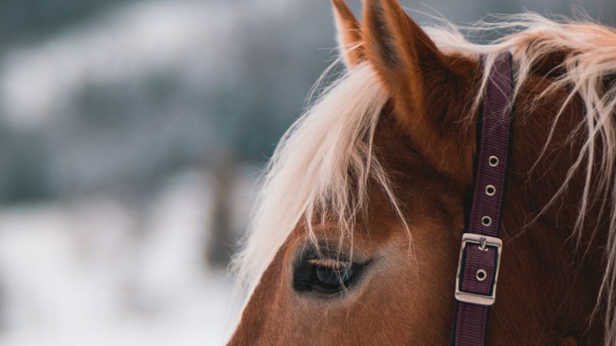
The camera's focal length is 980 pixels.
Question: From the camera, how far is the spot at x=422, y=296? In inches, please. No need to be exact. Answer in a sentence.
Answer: From the lens, the spot at x=422, y=296 is about 31 inches away.

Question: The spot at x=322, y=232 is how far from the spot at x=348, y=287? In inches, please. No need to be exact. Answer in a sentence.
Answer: The Euclidean distance from the spot at x=348, y=287 to the spot at x=322, y=232 measures 2 inches.

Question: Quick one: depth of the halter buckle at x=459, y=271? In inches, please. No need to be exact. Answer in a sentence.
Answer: The halter buckle at x=459, y=271 has a depth from the camera of 30 inches.

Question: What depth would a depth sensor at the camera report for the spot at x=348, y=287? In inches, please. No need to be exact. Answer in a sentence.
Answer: Looking through the camera, the spot at x=348, y=287 is about 31 inches away.

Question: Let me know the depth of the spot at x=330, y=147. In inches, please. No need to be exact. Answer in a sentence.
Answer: The spot at x=330, y=147 appears at a camera distance of 32 inches.

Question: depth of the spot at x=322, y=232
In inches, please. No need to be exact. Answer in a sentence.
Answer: From the lens, the spot at x=322, y=232 is about 31 inches away.

